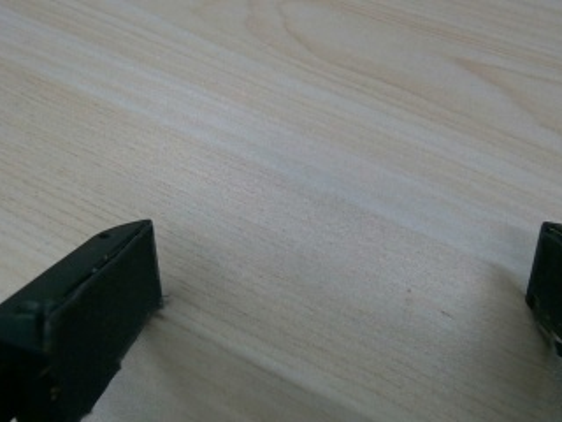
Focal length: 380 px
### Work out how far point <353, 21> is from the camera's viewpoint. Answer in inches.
6

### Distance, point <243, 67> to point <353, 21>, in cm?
5

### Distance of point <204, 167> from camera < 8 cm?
no

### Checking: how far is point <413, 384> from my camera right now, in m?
0.09

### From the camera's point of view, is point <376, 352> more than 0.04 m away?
yes

